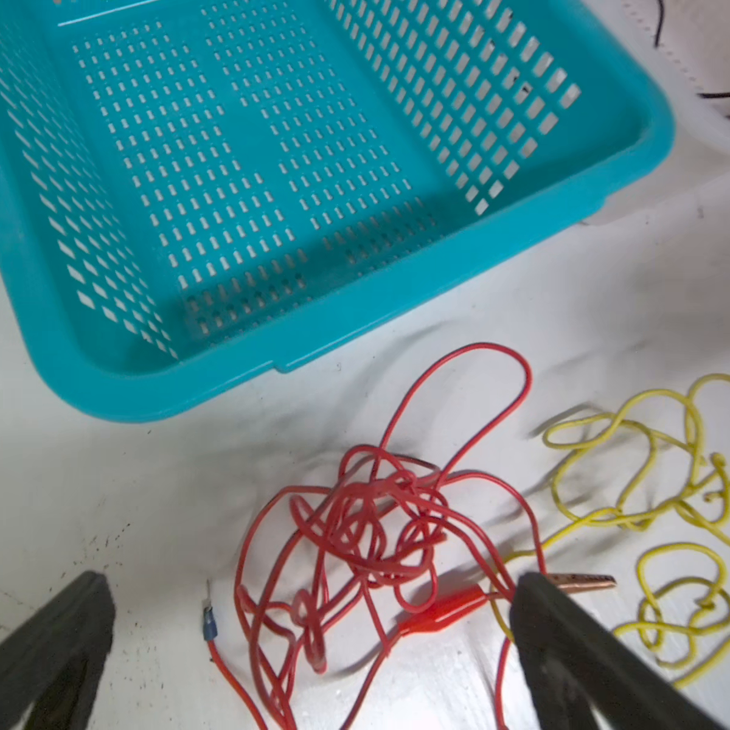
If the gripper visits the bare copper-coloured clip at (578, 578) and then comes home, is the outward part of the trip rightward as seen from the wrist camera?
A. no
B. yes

B.

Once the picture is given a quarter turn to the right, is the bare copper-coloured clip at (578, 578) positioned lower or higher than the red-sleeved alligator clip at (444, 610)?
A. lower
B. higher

A.

